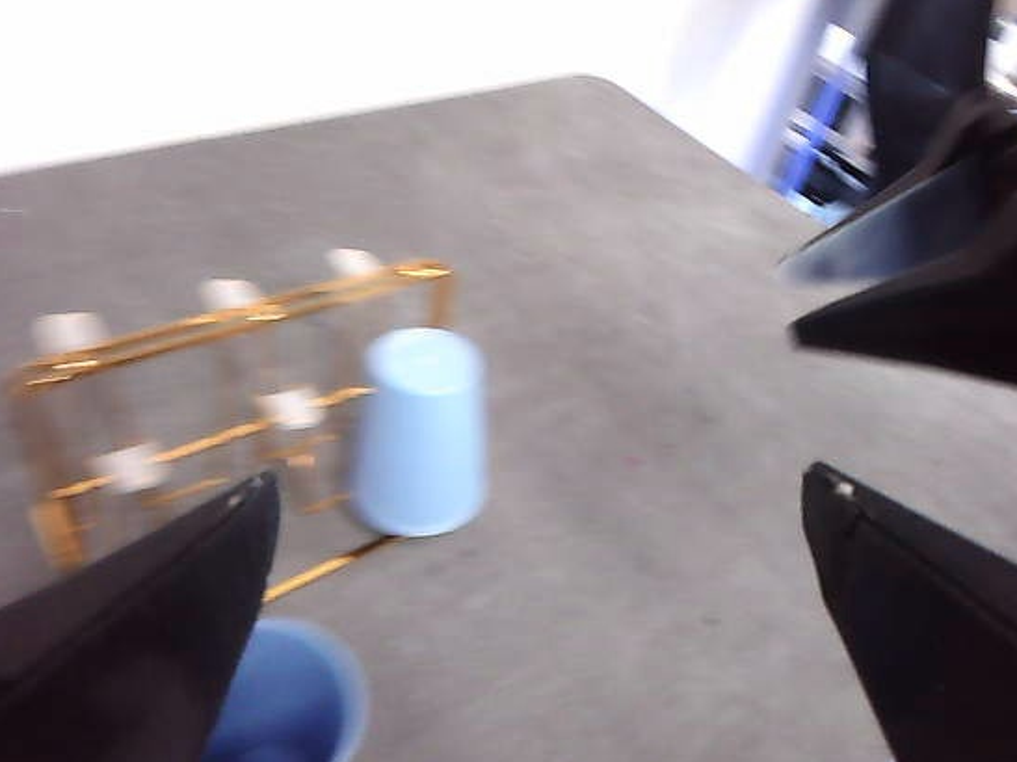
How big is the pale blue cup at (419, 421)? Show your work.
Real size: about 13.2 cm
Edges: (419, 328), (419, 536)
Apparent size = 536 - 328 = 208 px
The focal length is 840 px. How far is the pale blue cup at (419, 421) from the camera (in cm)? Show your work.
Distance = focal length * real size / apparent size = 840 * 13.2 / 208 = 53.3 cm
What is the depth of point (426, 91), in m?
0.985
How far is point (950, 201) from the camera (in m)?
0.306
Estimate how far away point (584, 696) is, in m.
0.506
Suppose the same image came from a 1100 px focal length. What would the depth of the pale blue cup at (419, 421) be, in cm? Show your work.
Distance = focal length * real size / apparent size = 1100 * 13.2 / 208 = 69.8 cm
